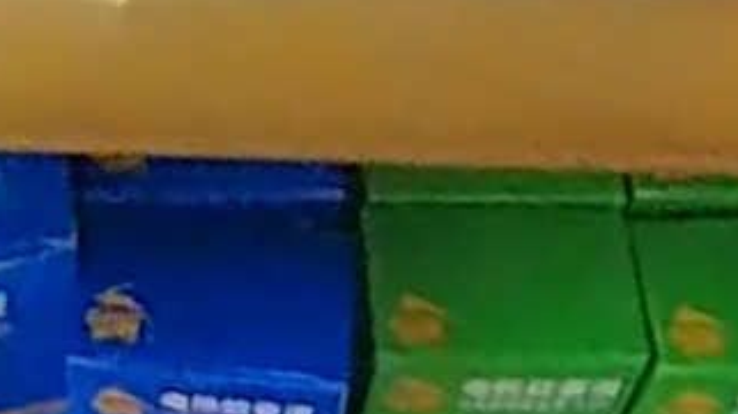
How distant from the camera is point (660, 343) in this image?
1.417 ft

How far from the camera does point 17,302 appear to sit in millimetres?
420

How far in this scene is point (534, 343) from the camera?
0.431 metres

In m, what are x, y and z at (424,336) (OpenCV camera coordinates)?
(0.013, 0.031, 0.425)

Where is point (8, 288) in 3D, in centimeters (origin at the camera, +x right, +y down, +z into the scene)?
(-8.6, 1.9, 41.7)

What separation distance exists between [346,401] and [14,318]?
0.083 meters

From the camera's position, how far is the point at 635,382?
1.445 feet

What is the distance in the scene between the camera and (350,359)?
42.1 centimetres

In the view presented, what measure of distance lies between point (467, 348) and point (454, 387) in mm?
12

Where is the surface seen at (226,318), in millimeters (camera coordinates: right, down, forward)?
(-34, 27, 425)

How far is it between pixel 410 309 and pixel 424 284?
0.052 feet

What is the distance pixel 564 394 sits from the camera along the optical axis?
0.439 meters

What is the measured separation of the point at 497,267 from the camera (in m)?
0.446

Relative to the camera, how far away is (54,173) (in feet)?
1.390

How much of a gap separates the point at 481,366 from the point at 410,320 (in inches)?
0.84

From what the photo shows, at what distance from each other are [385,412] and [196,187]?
0.245 feet

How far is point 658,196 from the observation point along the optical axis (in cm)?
46.6

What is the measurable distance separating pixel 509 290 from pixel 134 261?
93mm
